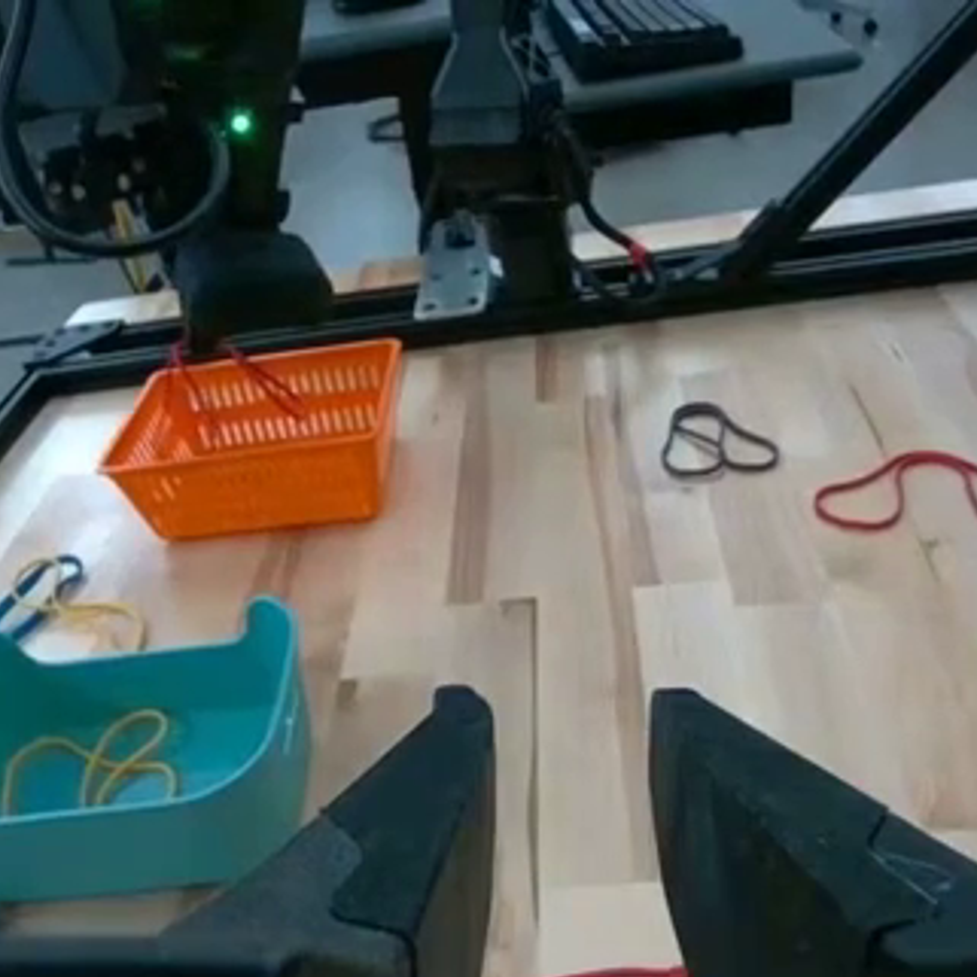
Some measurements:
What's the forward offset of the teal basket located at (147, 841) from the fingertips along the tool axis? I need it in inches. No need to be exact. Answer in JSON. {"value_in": 7}
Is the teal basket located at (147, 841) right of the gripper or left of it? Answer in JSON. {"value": "left"}
